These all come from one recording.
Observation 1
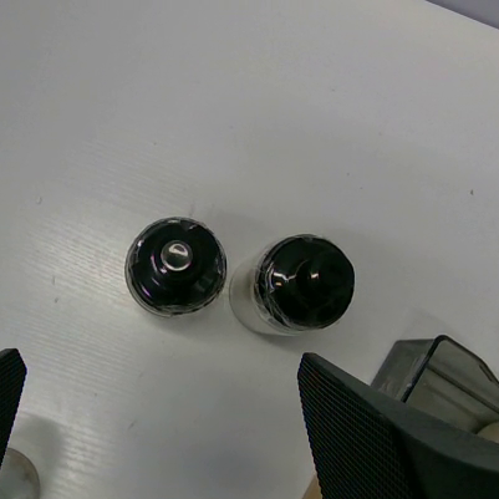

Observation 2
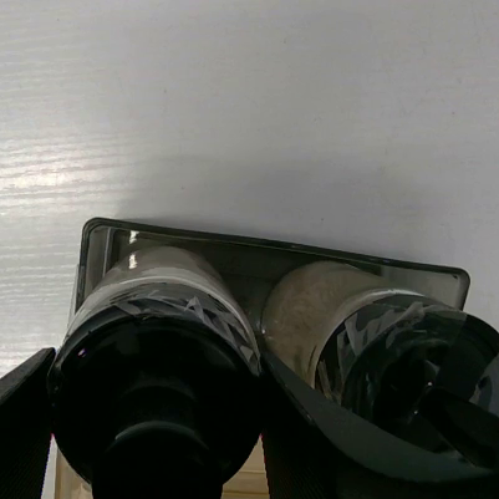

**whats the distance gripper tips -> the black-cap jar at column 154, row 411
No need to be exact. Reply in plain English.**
Straight-line range from the fingertips to the black-cap jar at column 154, row 411: 5 centimeters.

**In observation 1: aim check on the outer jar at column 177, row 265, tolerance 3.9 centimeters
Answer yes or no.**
no

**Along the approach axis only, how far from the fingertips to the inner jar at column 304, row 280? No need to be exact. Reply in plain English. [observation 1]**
The along-axis distance from the fingertips to the inner jar at column 304, row 280 works out to 9 centimeters.

